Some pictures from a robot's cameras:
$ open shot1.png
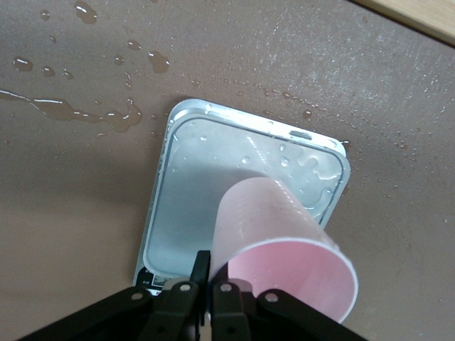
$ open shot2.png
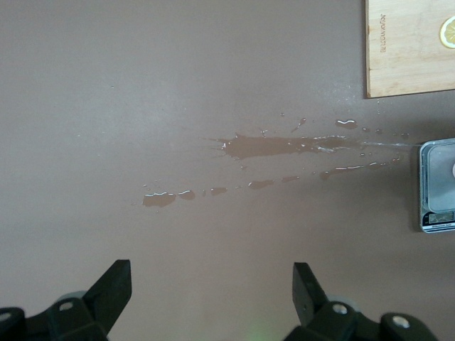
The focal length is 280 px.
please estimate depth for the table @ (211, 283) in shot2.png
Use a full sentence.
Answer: The picture puts the table @ (211, 283) in shot2.png at a depth of 0.653 metres.
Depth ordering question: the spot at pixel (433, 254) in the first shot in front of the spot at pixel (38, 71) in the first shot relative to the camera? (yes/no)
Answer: no
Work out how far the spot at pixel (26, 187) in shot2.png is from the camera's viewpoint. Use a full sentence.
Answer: The picture puts the spot at pixel (26, 187) in shot2.png at a depth of 0.615 metres.
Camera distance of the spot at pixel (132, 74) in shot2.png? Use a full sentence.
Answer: In camera coordinates, the spot at pixel (132, 74) in shot2.png has a depth of 0.568 metres.
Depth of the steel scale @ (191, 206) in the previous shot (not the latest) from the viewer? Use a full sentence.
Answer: The estimated depth of the steel scale @ (191, 206) in the previous shot (not the latest) from the camera is 0.214 metres.
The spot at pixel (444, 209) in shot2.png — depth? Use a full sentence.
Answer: Along the camera's viewing axis, the spot at pixel (444, 209) in shot2.png is 0.574 metres out.
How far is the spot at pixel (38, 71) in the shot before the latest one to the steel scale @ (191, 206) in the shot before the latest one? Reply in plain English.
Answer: Straight-line distance, the spot at pixel (38, 71) in the shot before the latest one to the steel scale @ (191, 206) in the shot before the latest one: 0.151 metres.
